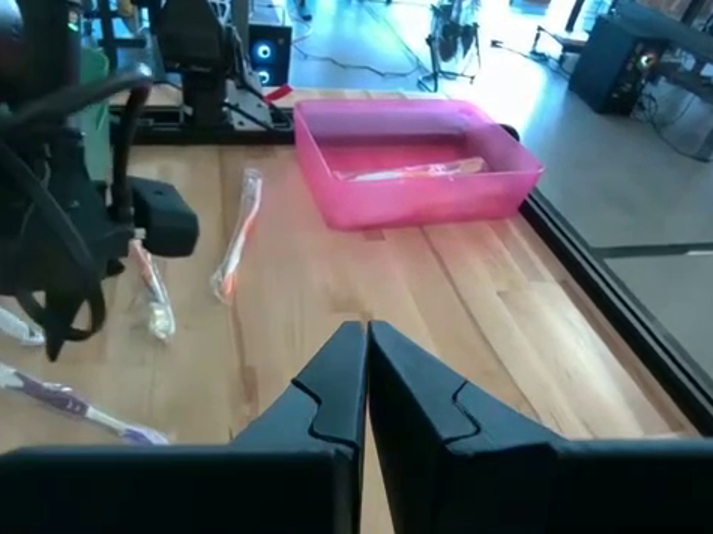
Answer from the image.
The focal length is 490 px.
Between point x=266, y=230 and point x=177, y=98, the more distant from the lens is point x=177, y=98.
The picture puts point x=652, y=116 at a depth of 332.6 cm.
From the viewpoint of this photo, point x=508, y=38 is 398.1 cm away.
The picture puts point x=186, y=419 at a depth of 33.4 cm.
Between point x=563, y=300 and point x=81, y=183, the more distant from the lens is point x=563, y=300.
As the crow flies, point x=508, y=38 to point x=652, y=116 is 130.4 cm.
